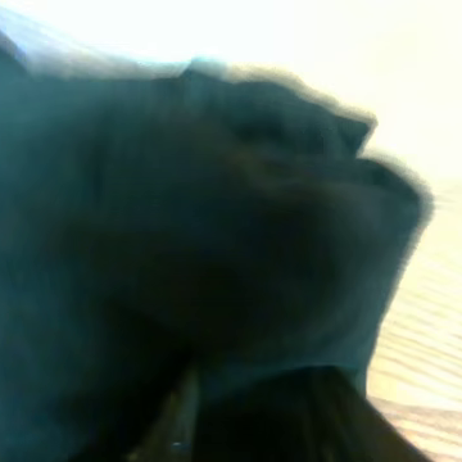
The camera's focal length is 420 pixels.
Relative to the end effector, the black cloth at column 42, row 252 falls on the left.
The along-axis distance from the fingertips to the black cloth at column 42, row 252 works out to 4.4 centimeters.
